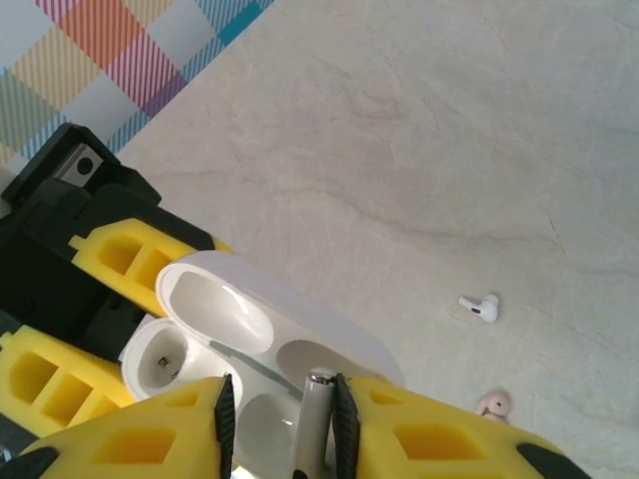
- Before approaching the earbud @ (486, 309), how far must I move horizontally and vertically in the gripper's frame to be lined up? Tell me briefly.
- Shift 171mm to the right and 146mm down.
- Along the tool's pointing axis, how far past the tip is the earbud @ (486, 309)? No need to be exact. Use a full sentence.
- The approach-axis offset between the TCP and the earbud @ (486, 309) is 232mm.
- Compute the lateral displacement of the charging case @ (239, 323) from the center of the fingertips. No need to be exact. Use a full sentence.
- The left/right displacement of the charging case @ (239, 323) relative to the tool tip is 10mm to the left.
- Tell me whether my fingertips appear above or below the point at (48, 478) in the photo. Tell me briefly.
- In the photo, the fingertips are above the point at (48, 478).
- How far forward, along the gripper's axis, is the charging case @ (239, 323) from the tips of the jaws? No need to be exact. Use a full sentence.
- Moving straight along its axis, the tool tip reaches the level of the charging case @ (239, 323) after 13mm.
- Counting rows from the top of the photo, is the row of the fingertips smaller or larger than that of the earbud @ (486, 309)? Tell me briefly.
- The row number is larger for the fingertips.
